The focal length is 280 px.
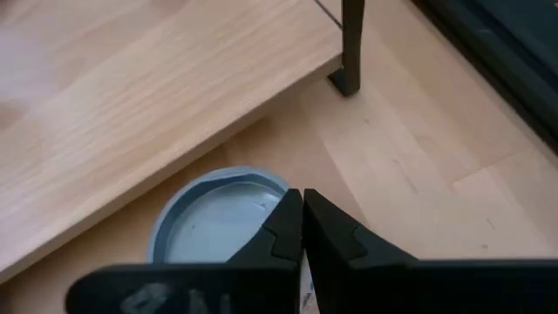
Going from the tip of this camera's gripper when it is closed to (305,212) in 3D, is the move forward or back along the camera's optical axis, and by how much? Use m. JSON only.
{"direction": "back", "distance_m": 0.022}

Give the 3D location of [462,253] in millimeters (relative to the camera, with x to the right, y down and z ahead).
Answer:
(90, 47, 140)

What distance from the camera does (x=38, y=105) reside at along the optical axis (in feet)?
0.63

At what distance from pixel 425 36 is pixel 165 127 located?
169 mm

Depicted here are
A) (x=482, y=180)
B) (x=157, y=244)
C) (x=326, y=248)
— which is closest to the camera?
(x=326, y=248)

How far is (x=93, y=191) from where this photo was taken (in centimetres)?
15.7

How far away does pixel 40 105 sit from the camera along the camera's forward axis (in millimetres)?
191

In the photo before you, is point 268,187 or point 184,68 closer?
point 268,187

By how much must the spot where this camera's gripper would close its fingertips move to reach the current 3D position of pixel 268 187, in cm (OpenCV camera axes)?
(-1.5, -0.6, 1.2)

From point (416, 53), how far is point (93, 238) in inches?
9.91

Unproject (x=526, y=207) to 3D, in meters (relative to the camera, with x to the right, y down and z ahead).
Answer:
(0.121, 0.024, 0.138)

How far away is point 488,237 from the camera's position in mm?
139

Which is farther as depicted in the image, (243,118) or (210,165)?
(210,165)

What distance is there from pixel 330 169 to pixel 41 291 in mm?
218

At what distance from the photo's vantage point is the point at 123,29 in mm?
192

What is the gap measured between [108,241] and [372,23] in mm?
236

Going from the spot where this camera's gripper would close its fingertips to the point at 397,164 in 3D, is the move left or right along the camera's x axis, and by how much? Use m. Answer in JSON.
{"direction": "right", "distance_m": 0.056}

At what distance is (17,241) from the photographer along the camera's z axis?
160 millimetres

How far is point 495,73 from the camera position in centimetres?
15.7

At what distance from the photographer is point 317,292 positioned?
0.279ft

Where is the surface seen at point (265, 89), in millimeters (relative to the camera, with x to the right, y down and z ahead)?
(-8, -36, 148)

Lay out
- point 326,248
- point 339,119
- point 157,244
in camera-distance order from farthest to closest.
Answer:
point 339,119
point 157,244
point 326,248

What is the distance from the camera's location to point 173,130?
0.15 m

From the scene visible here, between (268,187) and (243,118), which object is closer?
(268,187)

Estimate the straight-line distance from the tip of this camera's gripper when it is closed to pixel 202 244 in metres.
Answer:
0.04

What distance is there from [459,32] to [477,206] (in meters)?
0.10

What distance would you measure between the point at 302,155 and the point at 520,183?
11.4 centimetres
